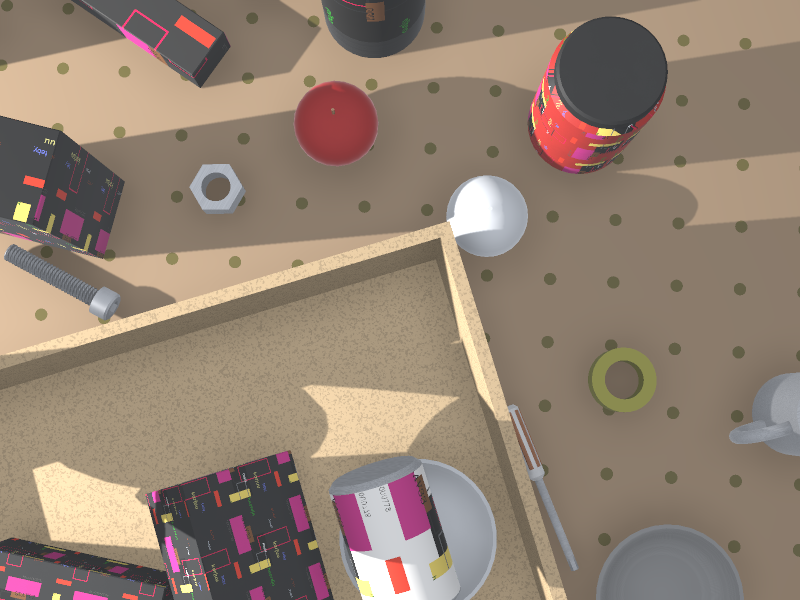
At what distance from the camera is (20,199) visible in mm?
724

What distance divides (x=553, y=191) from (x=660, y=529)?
293 millimetres

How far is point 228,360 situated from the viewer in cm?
87.8

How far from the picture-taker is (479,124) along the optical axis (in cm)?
90.1

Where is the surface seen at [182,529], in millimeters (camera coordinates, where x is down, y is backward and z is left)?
(169, -769, 160)

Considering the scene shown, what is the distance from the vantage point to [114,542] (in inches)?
34.01

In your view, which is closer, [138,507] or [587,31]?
[587,31]

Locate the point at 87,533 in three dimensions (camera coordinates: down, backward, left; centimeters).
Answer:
(19.3, -86.5, 25.8)

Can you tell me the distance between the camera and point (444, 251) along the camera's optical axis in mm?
774

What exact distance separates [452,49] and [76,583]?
21.06 inches

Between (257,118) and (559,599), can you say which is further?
(257,118)

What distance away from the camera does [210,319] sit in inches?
32.88

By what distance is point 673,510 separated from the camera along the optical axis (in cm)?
86.8

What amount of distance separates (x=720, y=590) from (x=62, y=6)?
2.441 feet

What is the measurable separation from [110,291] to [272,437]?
0.595 feet

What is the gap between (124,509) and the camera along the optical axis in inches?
34.11
